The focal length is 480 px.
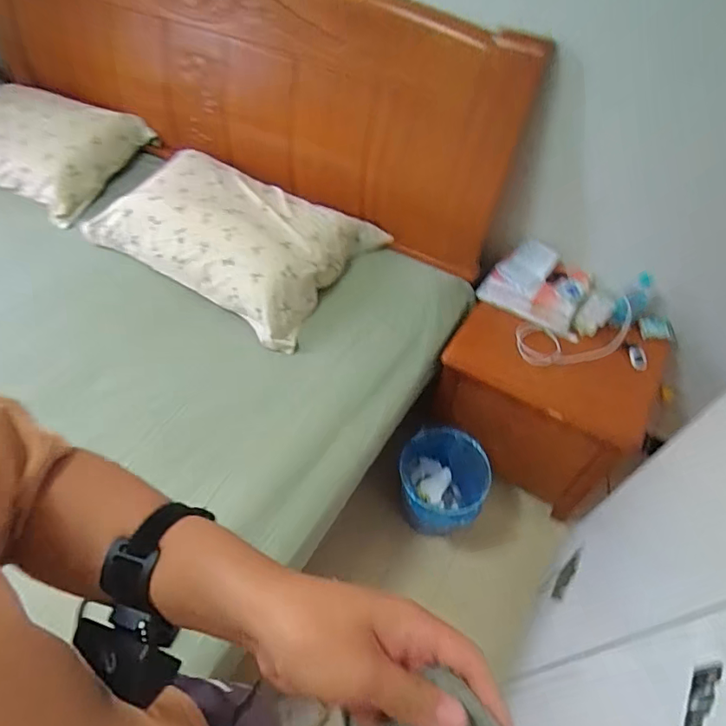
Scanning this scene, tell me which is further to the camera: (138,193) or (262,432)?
(138,193)

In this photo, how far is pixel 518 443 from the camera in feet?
4.579

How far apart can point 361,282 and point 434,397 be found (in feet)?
1.283

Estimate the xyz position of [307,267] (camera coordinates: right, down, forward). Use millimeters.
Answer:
(-141, -245, 1228)

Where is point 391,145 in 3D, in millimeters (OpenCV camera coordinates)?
(92, -716, 1597)

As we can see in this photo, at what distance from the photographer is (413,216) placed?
1.954 metres

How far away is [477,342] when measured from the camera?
4.024 feet

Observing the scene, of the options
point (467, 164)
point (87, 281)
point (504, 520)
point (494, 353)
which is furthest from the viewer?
point (467, 164)

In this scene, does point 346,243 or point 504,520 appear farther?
point 504,520

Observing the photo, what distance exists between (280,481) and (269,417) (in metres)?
0.150

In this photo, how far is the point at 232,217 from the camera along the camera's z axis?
1.225 meters

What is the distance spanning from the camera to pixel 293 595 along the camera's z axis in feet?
0.832

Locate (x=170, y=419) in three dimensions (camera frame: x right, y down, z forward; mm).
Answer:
(-424, 124, 1051)

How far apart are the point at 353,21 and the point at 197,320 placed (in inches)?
29.66

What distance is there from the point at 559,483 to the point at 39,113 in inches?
70.70

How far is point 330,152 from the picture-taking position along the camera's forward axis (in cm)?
153.7

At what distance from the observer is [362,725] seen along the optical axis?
10.40 inches

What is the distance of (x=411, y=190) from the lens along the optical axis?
1.815 meters

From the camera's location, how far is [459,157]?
61.66 inches

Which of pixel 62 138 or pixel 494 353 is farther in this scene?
pixel 62 138

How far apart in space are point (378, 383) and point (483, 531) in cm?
62.8

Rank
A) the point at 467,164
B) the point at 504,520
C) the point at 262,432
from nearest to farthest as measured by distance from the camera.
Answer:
the point at 262,432, the point at 504,520, the point at 467,164

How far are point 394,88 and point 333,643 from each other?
1.323 meters
